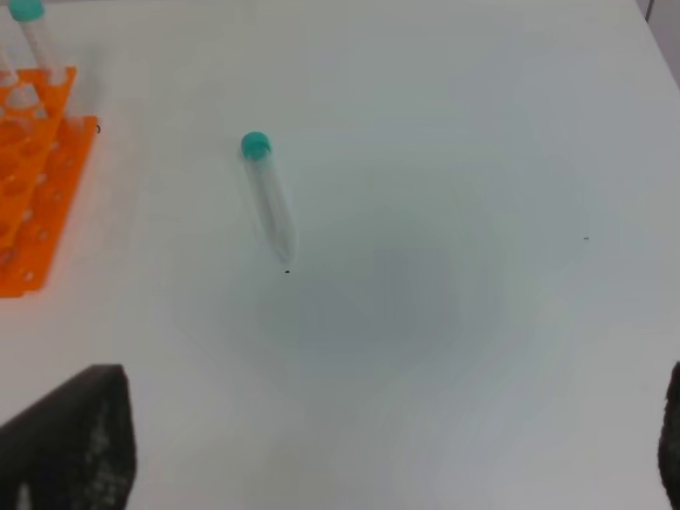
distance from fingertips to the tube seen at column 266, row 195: 16 inches
